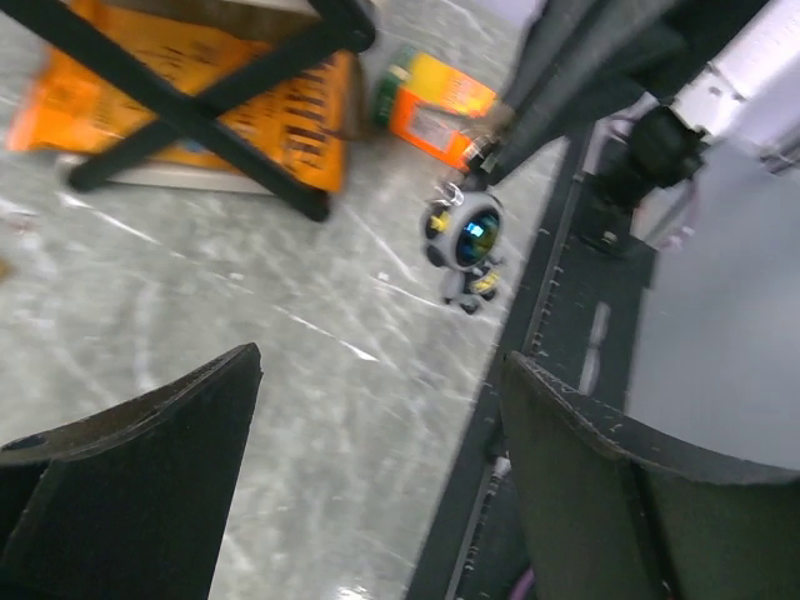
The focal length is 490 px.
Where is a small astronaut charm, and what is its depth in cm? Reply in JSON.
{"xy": [463, 224], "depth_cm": 14.9}
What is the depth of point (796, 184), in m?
0.78
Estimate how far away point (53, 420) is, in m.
0.37
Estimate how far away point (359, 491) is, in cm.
40.7
